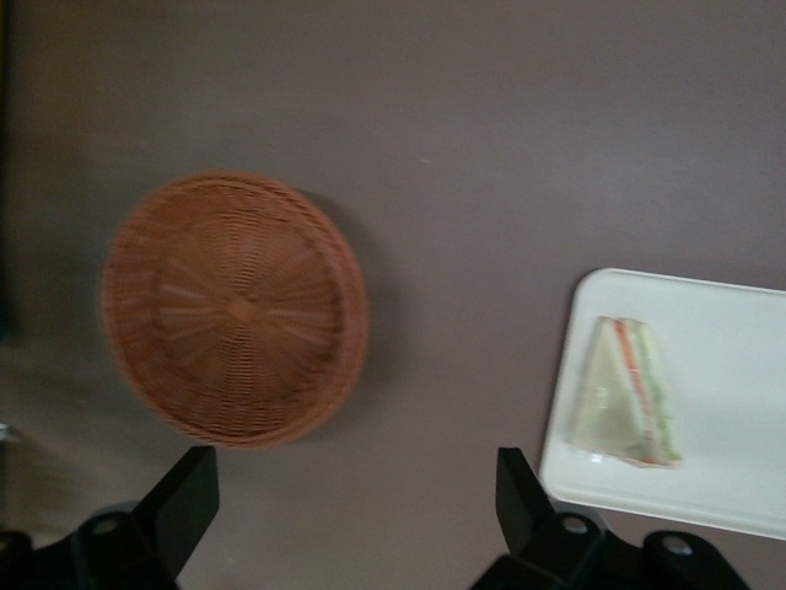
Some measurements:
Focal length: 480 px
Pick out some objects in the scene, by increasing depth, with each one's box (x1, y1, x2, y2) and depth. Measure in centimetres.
white rectangular tray: [540, 269, 786, 540], 48.8 cm
wrapped triangle sandwich: [572, 317, 680, 467], 50.8 cm
brown wicker basket: [102, 172, 368, 447], 53.6 cm

